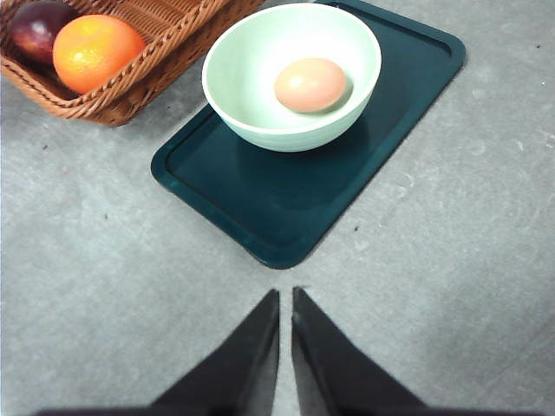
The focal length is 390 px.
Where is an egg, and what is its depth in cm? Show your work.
Location: (310, 84)
Edges: (275, 92), (345, 78)
Size in the image = √((345 − 275)² + (92 − 78)²) = 71 px
Actual size ≈ 5.8 cm
Depth = focal length × actual size / size in the image = 390 × 5.8 / 71 = 31.9 cm
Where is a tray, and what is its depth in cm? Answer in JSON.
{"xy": [276, 201], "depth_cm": 31.0}
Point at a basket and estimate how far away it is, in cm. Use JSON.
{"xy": [179, 29], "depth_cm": 33.3}
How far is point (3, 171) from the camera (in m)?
0.37
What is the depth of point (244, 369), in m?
0.08
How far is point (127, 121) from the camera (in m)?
0.37
